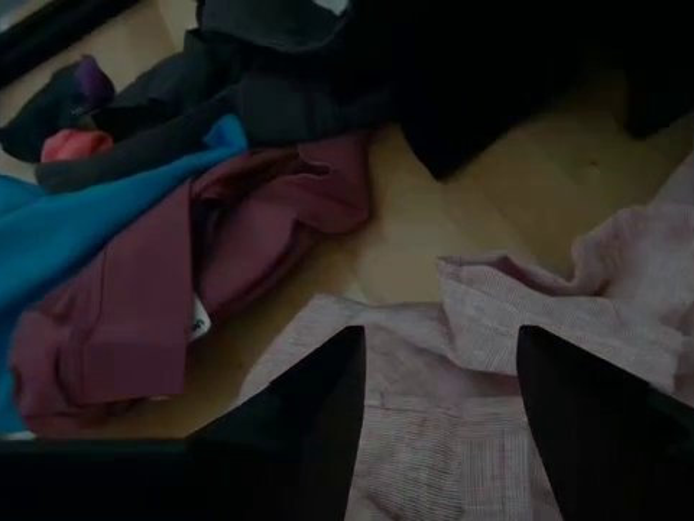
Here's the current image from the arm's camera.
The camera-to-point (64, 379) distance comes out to 225 millimetres.
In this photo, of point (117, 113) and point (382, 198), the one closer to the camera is point (382, 198).
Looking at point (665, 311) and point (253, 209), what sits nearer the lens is point (665, 311).
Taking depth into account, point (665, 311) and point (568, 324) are 44 millimetres apart.
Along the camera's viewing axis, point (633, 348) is 145 millimetres out.
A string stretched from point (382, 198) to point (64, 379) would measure 190 millimetres.
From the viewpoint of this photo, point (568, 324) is 154 millimetres away.
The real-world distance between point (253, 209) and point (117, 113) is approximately 187 millimetres.
